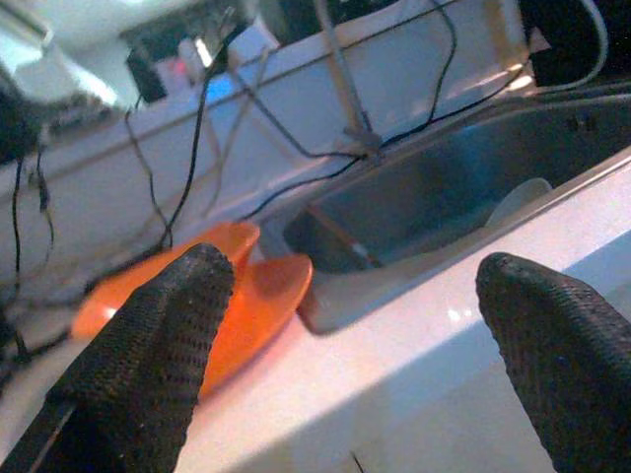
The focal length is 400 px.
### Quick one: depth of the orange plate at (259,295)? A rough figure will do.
I'd say 16 in.

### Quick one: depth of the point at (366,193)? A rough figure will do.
I'd say 27 in.

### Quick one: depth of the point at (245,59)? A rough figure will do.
I'd say 26 in.

